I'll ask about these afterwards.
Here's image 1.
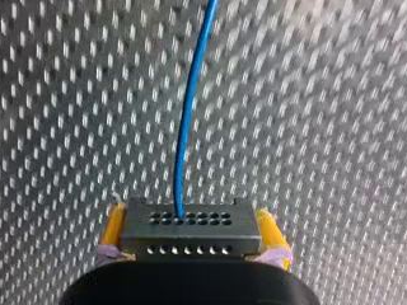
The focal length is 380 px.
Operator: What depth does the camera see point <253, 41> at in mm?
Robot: 280 mm.
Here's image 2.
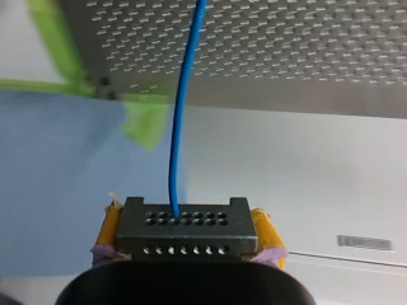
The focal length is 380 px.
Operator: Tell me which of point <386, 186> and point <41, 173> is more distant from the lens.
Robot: Point <386, 186>.
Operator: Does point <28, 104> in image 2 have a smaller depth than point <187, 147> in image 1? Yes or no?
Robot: No.
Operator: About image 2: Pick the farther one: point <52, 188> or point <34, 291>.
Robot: Point <34, 291>.
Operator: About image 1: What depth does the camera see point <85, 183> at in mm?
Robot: 345 mm.
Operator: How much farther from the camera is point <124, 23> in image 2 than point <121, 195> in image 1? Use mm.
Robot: 118 mm.
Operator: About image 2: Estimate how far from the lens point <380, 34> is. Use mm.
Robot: 443 mm.
